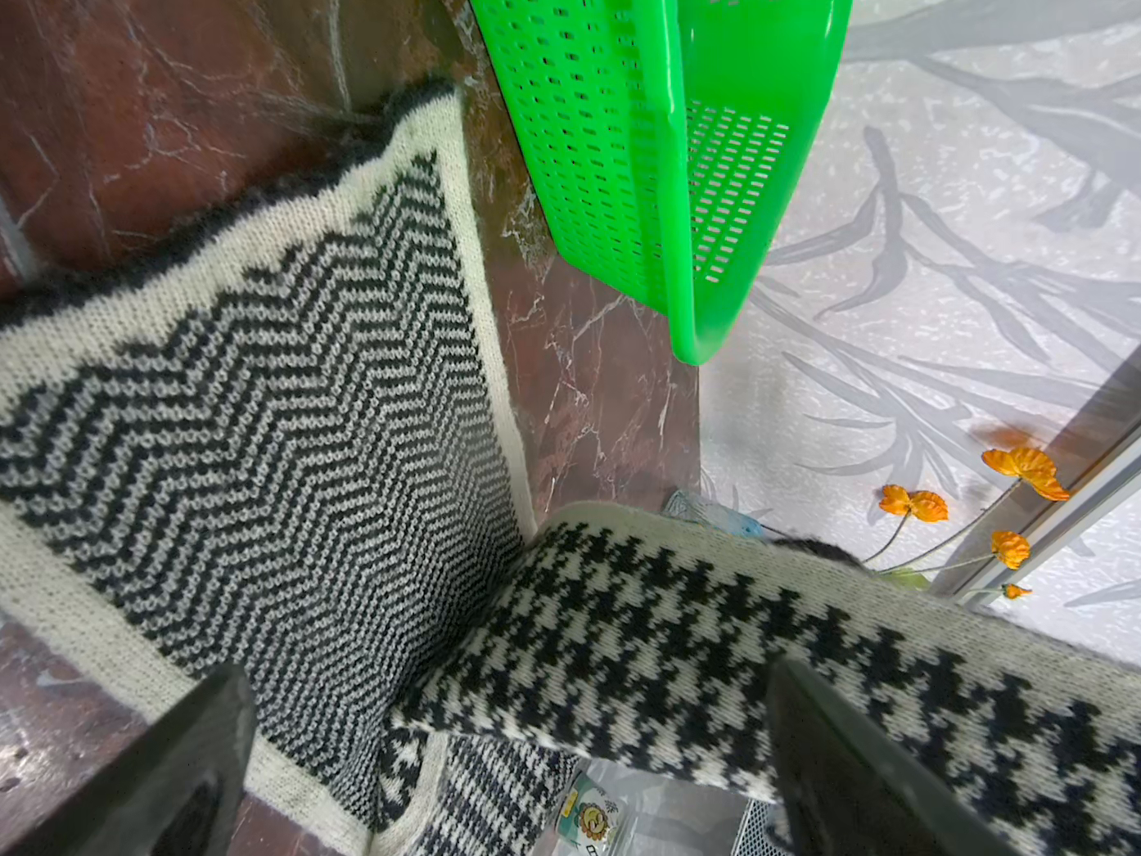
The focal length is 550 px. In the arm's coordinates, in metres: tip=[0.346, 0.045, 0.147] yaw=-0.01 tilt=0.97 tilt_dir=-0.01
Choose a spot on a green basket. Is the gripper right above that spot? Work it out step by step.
Green basket: pixel (668, 76)
Spot straight below the gripper: (141, 442)
Offset right in the image ≈ 0.121 m
Offset up in the image ≈ 0.089 m
Image right, in the arm's axes = (cos(yaw), sin(yaw)) = (cos(-0.01), sin(-0.01)) = (1.000, -0.010)
Image up, in the arm's axes = (-sin(yaw), cos(yaw)) = (0.010, 1.000)
Move = offset right × image right + offset up × image up = 0.121 × (1.000, -0.010) + 0.089 × (0.010, 1.000) = (0.122, 0.088) m
Target = tip + move = (0.346, 0.045) + (0.122, 0.088) = (0.468, 0.133) m
Distance to move = √(0.122² + 0.088²) = 0.150 m
Lined up (within 0.02 m)? 0.150 ≥ 0.02, so no
